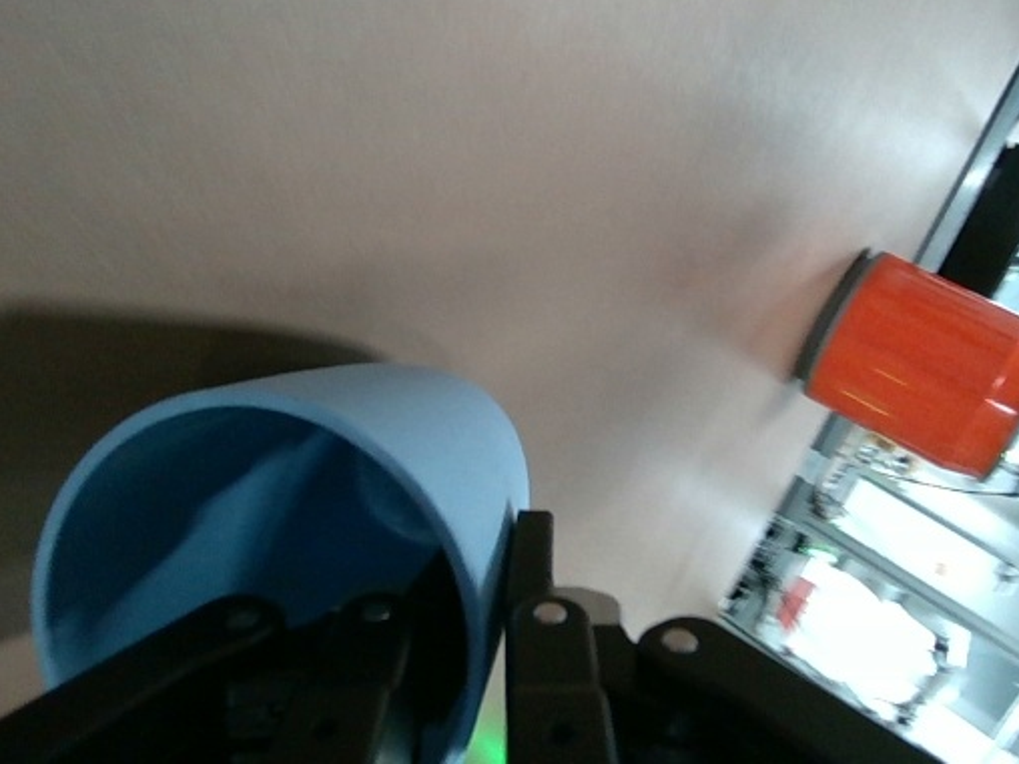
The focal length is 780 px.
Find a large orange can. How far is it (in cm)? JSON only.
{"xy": [909, 353], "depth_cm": 73.5}
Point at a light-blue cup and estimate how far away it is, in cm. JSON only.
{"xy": [307, 492], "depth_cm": 19.8}
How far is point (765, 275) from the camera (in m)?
0.527
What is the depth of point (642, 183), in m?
0.301
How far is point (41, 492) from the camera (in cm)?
14.7
